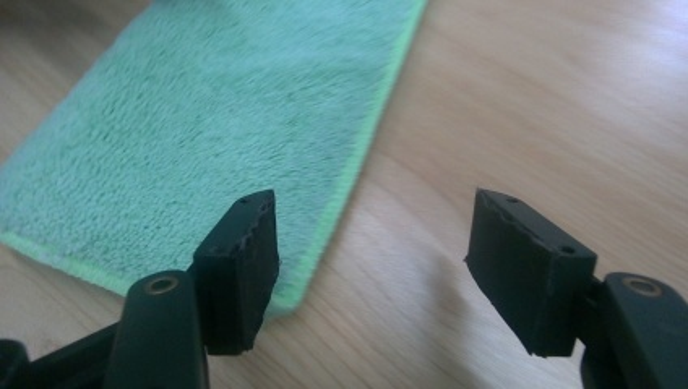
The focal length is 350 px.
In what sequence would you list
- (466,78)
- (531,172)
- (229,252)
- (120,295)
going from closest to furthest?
1. (229,252)
2. (120,295)
3. (531,172)
4. (466,78)

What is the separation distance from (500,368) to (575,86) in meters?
0.129

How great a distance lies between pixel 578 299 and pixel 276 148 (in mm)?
116

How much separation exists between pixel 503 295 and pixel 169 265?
10.2cm

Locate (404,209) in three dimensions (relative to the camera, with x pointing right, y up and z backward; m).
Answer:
(0.024, -0.006, -0.140)

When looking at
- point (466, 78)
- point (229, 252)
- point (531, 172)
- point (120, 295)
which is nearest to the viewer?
point (229, 252)

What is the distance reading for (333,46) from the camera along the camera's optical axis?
175mm

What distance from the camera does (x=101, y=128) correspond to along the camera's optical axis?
0.162 m

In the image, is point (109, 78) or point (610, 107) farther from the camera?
point (109, 78)

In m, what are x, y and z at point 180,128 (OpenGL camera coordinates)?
(-0.074, 0.030, -0.160)

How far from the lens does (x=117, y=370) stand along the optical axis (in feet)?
0.154

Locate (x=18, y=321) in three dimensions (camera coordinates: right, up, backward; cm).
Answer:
(-11.9, -4.7, -12.8)

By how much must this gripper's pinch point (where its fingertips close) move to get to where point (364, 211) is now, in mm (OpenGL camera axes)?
(-1, 0, -28)

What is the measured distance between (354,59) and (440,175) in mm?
72

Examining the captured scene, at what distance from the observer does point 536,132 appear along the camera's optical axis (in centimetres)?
15.2

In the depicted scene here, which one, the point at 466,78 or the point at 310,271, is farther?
the point at 466,78

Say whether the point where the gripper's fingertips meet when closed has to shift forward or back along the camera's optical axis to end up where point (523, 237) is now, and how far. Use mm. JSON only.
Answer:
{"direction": "back", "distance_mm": 38}

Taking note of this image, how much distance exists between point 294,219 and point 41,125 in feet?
0.442

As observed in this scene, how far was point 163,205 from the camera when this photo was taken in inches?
5.32

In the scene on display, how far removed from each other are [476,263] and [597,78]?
0.127 meters

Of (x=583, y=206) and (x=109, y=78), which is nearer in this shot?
(x=583, y=206)

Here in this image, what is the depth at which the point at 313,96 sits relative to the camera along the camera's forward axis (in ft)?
0.533

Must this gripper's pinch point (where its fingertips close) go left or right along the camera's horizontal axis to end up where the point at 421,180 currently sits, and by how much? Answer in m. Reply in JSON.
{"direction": "right", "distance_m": 0.023}

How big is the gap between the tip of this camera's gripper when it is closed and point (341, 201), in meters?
0.031

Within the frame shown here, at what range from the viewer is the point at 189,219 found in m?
0.130

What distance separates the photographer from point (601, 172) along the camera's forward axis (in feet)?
0.465

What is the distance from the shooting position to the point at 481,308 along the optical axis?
0.402 ft
